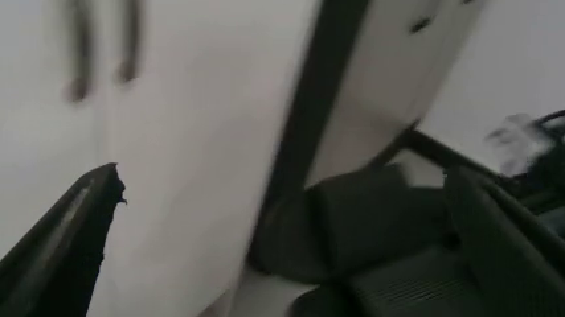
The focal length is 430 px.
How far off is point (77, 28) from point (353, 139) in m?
0.693

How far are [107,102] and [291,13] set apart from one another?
212 millimetres

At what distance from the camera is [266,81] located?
41.8 centimetres

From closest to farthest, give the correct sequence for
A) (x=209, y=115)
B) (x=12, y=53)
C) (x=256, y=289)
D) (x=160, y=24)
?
1. (x=12, y=53)
2. (x=160, y=24)
3. (x=209, y=115)
4. (x=256, y=289)

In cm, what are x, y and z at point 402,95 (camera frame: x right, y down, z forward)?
(25.8, -13.5, 97.2)

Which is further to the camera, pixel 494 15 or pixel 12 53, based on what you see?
pixel 494 15

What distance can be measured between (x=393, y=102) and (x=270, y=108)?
0.551 metres

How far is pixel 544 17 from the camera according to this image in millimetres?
1006

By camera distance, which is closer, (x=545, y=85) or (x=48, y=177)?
(x=48, y=177)

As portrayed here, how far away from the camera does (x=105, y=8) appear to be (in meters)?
0.238

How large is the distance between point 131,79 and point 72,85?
0.044 meters

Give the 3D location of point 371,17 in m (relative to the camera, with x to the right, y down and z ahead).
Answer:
(0.120, -0.193, 0.619)

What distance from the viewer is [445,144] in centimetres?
125.5

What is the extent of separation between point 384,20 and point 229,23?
0.382 metres

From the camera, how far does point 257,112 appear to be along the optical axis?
0.434 metres

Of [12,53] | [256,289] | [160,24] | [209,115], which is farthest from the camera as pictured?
[256,289]

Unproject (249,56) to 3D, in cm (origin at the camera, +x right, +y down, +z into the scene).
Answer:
(-3.0, -8.7, 37.6)

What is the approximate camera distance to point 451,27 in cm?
95.7

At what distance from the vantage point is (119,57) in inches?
10.14

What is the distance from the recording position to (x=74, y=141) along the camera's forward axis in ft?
0.811

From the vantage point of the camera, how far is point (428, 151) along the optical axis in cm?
129.6

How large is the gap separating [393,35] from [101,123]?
56.9cm

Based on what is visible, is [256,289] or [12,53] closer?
[12,53]
